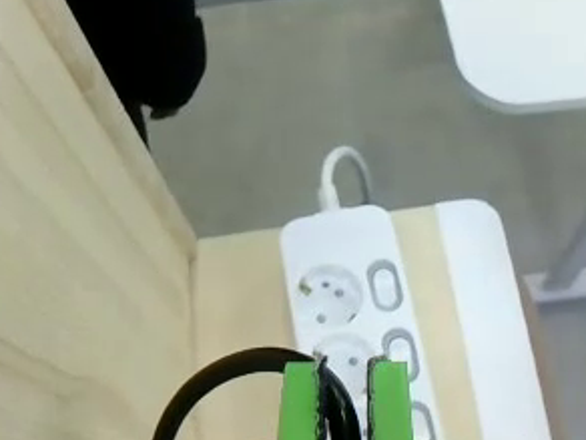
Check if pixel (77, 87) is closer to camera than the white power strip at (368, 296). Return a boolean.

true

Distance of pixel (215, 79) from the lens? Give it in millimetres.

1734 millimetres

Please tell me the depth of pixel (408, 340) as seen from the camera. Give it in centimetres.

39 centimetres

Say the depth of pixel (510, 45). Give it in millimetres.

592 millimetres

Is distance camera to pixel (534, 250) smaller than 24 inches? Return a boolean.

false

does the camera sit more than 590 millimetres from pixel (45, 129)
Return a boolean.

false

